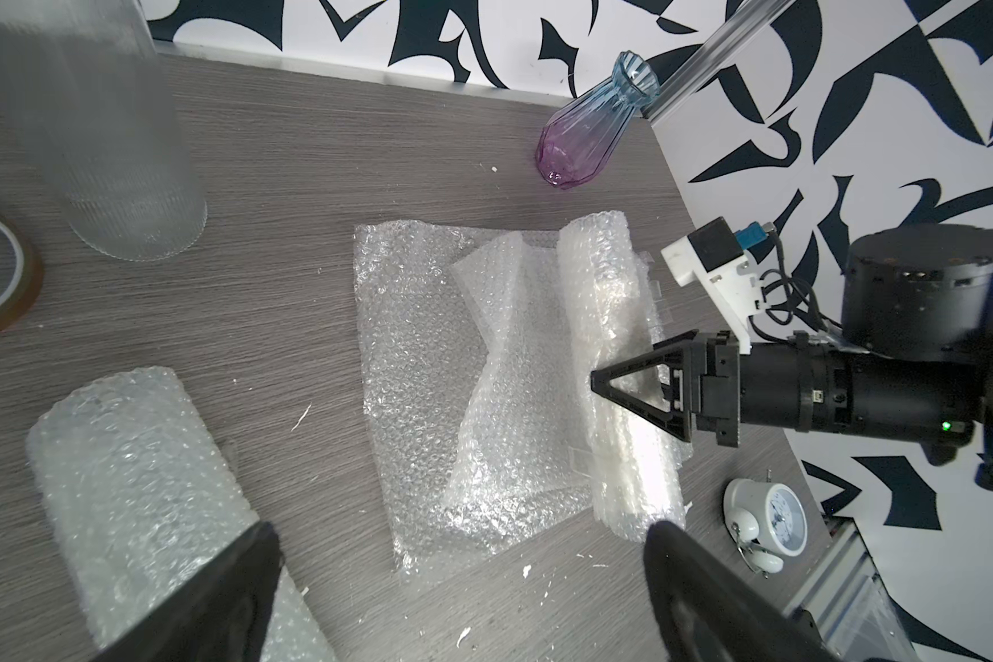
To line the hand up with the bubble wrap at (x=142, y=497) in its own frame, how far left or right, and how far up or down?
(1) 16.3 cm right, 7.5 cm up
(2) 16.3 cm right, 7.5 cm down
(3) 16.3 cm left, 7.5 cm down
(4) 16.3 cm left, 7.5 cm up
3

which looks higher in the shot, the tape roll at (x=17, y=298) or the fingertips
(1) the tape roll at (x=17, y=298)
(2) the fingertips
1

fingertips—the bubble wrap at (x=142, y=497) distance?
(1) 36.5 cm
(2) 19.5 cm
2

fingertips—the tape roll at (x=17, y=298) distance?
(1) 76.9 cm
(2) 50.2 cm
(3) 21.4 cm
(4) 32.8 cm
4

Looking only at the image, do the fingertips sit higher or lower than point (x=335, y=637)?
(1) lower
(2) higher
2

